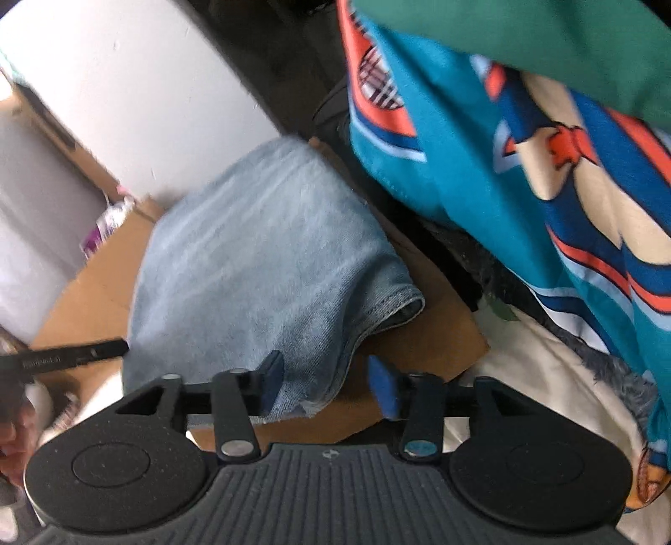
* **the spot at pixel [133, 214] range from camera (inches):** 14.4
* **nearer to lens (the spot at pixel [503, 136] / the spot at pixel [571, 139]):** spot at pixel [571, 139]
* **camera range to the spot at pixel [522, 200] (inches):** 5.7
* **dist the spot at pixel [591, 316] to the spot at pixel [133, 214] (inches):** 20.0
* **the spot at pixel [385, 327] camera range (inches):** 7.5
